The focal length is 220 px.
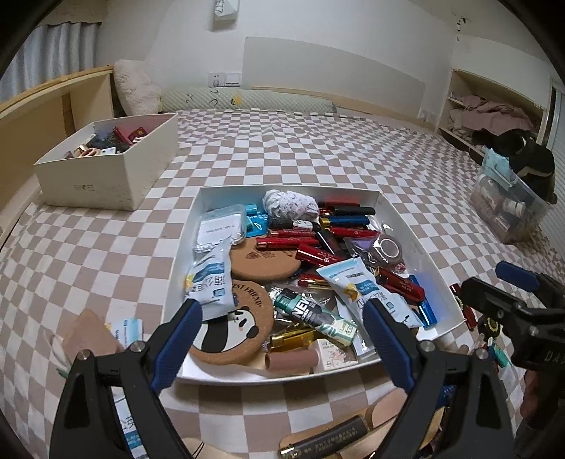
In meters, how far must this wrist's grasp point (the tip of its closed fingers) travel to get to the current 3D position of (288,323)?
0.075

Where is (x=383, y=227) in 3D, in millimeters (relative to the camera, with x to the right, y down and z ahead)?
(170, -25, 332)

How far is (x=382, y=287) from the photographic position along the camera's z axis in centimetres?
22.7

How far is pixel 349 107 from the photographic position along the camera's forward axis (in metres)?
1.062

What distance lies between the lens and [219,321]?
190mm

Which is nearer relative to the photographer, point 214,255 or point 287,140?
point 214,255

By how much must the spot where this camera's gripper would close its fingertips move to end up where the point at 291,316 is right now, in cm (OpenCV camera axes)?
(1.0, 3.3, 6.1)

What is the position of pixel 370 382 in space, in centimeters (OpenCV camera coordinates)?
(9.1, 14.2, 17.3)

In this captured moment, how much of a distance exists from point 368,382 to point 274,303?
0.425 ft

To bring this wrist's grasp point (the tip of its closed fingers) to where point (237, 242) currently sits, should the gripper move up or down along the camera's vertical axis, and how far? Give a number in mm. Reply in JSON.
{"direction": "up", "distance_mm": 35}

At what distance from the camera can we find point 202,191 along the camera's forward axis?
312mm

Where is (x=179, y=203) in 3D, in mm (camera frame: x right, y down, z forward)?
(-183, -71, 358)

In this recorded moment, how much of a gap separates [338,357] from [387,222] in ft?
0.829

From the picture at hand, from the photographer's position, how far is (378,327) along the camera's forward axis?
7.9 centimetres

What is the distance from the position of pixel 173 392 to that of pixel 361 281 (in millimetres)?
222

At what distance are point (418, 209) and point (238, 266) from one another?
16.48 inches

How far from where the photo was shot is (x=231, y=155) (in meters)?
0.502

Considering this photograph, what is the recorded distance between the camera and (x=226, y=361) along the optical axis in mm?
158

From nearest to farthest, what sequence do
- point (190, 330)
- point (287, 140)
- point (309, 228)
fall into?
point (190, 330)
point (309, 228)
point (287, 140)

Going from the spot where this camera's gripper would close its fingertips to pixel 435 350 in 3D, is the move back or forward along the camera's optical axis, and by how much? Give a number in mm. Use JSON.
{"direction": "back", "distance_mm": 76}

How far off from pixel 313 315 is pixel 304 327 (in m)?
0.015

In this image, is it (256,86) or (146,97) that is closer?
(146,97)

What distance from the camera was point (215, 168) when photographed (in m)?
0.453

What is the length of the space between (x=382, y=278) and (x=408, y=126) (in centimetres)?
131.1

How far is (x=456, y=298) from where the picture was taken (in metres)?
0.230

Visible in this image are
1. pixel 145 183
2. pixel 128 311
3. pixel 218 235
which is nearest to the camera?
pixel 128 311

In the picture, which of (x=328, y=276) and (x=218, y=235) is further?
(x=218, y=235)
